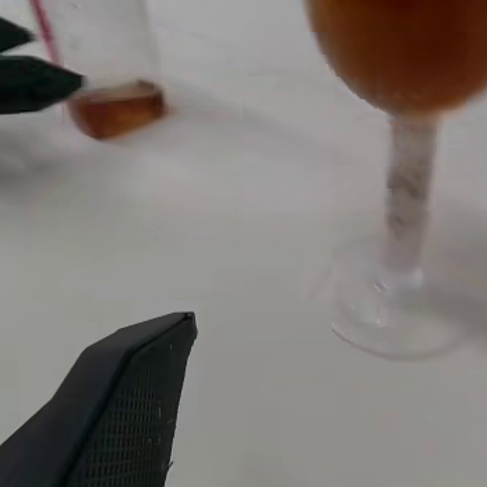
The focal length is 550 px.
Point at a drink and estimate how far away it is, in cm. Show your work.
Pixel: (103, 113)
Endpoints: (74, 119), (164, 102)
Apparent size = √((164 - 74)² + (119 - 102)²) = 92 px
Real size ≈ 5.7 cm
Depth = focal length × real size / apparent size = 550 × 5.7 / 92 = 34.1 cm
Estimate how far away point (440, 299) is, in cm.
22.1
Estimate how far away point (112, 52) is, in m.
0.329
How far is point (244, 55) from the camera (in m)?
0.430
